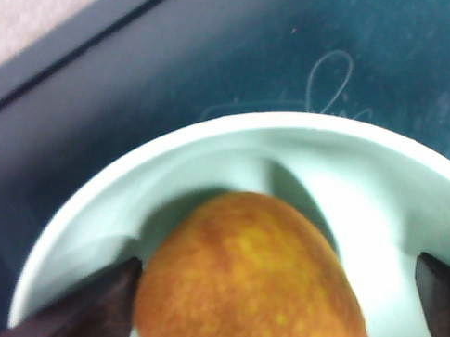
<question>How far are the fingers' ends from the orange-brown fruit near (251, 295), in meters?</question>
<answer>Roughly 0.022 metres</answer>
